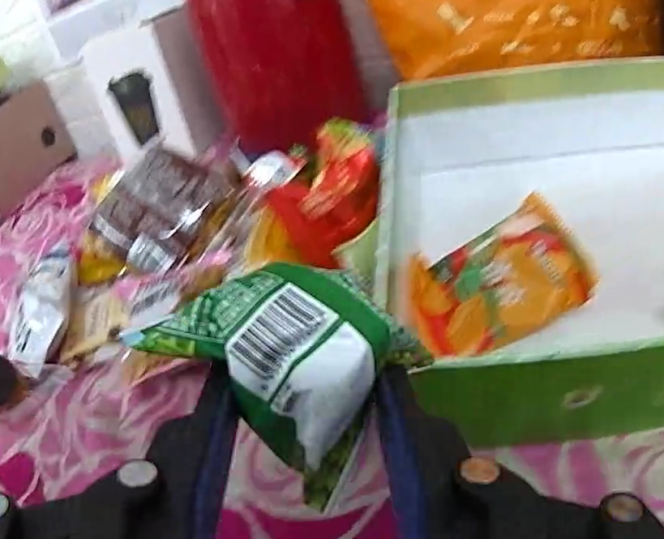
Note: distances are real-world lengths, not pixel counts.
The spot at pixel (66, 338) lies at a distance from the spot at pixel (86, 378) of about 0.035 m.
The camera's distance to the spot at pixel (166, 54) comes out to 0.421 m.
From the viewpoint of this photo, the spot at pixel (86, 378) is 0.274 m away.
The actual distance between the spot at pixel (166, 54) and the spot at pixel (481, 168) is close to 0.304 m.
